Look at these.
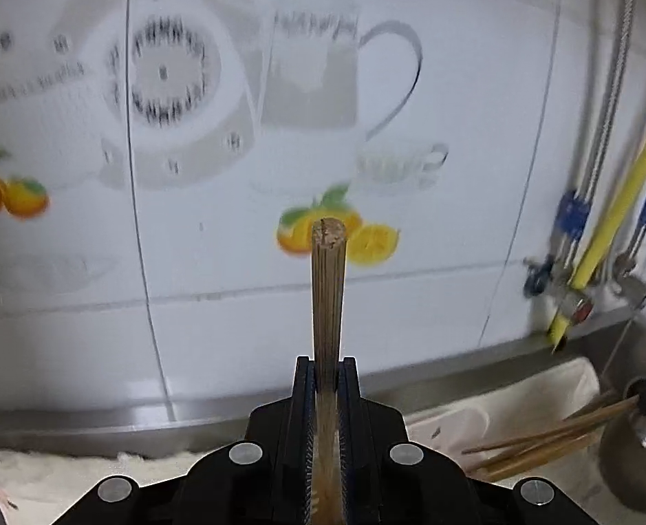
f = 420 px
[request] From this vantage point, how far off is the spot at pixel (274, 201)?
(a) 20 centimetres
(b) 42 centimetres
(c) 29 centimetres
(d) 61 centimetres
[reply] (c) 29 centimetres
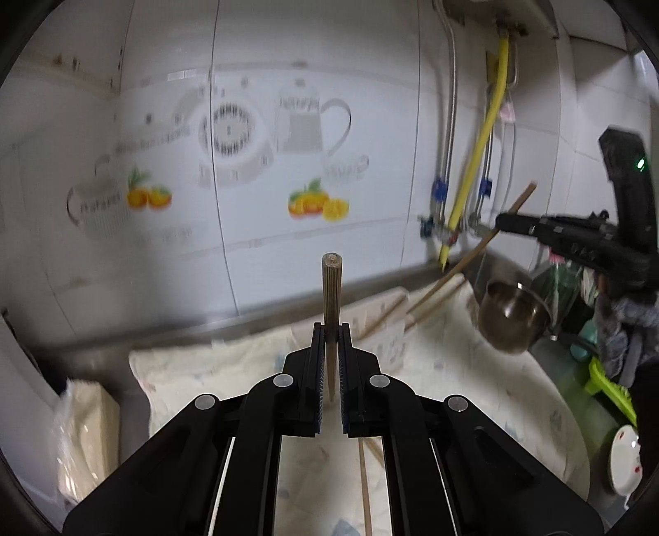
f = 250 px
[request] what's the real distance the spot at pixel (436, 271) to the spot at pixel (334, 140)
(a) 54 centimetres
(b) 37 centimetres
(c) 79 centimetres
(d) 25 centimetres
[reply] (b) 37 centimetres
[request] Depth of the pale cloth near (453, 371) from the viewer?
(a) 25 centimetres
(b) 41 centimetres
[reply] (b) 41 centimetres
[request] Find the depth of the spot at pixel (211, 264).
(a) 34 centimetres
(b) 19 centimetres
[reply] (a) 34 centimetres
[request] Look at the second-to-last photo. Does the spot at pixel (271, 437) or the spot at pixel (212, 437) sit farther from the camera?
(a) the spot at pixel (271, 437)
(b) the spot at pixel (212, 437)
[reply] (b) the spot at pixel (212, 437)
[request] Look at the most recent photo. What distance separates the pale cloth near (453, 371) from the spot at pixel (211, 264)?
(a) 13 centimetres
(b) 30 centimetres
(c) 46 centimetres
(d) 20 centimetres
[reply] (c) 46 centimetres
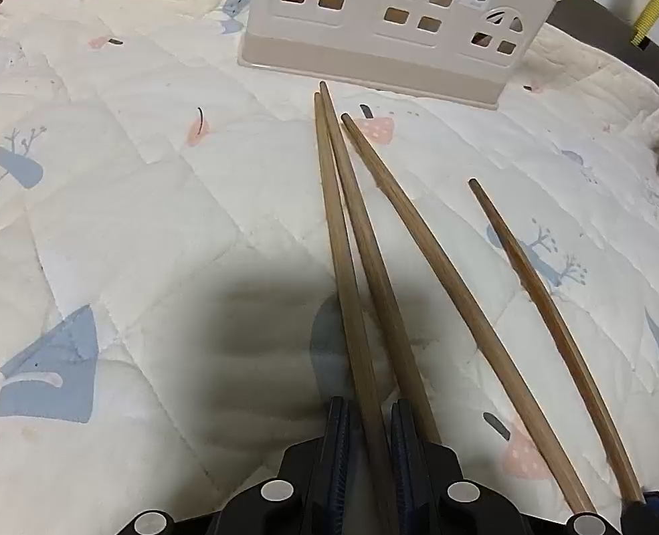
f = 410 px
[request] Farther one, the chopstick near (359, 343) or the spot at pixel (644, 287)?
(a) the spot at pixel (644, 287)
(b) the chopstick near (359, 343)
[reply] (a) the spot at pixel (644, 287)
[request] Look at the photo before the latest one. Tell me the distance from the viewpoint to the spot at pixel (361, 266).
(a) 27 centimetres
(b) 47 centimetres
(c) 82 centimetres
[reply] (b) 47 centimetres
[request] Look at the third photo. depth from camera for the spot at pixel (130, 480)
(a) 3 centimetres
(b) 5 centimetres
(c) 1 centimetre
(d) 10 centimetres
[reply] (d) 10 centimetres
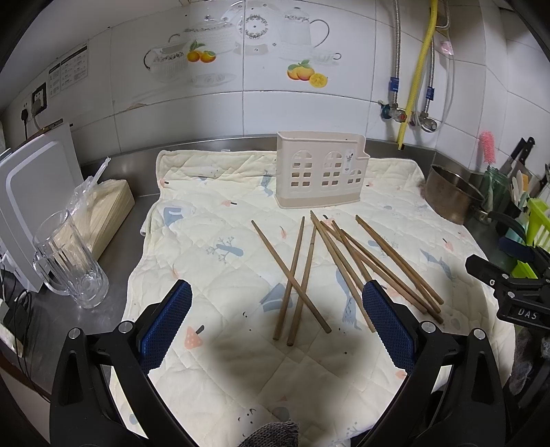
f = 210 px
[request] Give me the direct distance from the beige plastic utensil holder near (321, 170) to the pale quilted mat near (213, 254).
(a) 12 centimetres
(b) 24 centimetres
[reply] (b) 24 centimetres
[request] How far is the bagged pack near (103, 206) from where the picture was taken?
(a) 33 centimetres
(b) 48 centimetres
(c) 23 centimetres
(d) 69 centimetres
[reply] (a) 33 centimetres
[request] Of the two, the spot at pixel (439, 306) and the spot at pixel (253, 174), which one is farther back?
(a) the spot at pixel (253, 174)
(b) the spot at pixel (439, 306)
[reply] (a) the spot at pixel (253, 174)
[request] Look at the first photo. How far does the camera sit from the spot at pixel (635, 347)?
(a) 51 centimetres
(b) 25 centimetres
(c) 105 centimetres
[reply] (a) 51 centimetres
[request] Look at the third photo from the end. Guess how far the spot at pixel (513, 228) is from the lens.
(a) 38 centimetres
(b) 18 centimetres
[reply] (b) 18 centimetres
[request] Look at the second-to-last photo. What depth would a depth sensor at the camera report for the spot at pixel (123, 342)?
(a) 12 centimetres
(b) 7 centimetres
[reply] (a) 12 centimetres
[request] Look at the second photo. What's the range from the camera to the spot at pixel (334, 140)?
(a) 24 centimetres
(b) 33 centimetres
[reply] (b) 33 centimetres
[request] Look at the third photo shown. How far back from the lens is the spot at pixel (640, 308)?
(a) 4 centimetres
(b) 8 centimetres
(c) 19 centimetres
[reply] (c) 19 centimetres
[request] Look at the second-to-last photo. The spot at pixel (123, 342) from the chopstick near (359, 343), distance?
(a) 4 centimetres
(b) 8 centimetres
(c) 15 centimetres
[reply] (b) 8 centimetres
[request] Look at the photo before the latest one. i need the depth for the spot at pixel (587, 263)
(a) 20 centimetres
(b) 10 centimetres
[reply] (a) 20 centimetres
